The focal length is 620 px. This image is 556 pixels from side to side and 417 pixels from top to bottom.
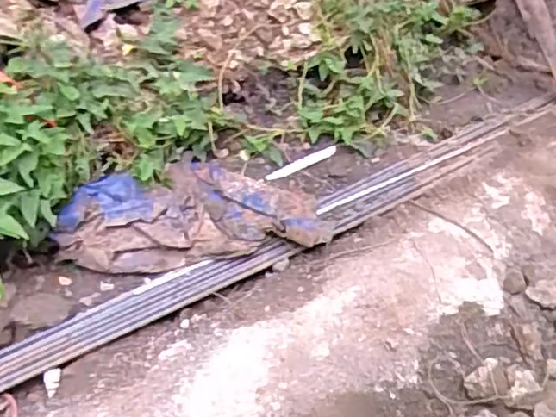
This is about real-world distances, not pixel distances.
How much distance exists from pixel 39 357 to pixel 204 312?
0.382 m

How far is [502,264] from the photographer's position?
57.43 inches

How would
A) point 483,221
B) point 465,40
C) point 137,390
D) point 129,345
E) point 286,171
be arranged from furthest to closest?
point 465,40 → point 286,171 → point 483,221 → point 129,345 → point 137,390

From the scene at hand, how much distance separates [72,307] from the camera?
4.857 ft

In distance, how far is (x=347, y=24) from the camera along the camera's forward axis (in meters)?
1.837

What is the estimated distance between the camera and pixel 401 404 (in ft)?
4.173

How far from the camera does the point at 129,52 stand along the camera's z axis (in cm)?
167.1

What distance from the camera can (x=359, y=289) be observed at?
56.13 inches

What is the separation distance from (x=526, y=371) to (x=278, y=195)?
72.8 centimetres

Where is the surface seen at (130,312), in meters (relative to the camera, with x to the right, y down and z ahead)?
(-0.348, 0.245, 1.455)

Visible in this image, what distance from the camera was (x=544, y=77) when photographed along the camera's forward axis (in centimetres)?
211.9

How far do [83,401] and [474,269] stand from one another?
924mm

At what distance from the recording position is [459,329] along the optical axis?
136.1 cm

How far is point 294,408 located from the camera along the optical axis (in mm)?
1233

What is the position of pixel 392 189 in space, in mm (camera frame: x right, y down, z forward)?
(315, -51, 1697)

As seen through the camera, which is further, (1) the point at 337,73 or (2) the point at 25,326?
(1) the point at 337,73

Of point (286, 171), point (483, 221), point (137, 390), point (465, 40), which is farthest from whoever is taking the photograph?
point (465, 40)

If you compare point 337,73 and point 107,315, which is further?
point 337,73

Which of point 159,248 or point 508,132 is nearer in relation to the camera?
point 159,248

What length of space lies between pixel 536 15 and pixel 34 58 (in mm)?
1441

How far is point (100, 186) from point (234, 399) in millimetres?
656

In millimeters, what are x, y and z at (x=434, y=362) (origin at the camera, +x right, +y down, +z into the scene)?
(336, 330, 1318)

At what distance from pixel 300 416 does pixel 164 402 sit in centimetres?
27.8
